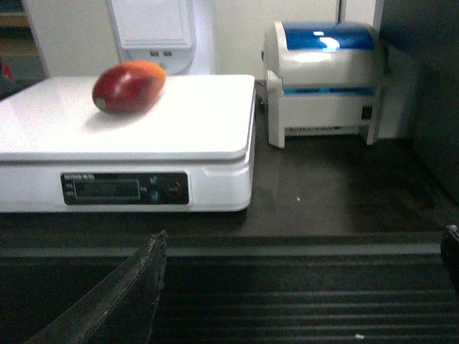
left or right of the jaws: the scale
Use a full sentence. To reach the scale, the hand has to go left.
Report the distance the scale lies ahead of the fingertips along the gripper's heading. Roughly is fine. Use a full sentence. The approach-axis offset between the TCP and the scale is 8 inches.
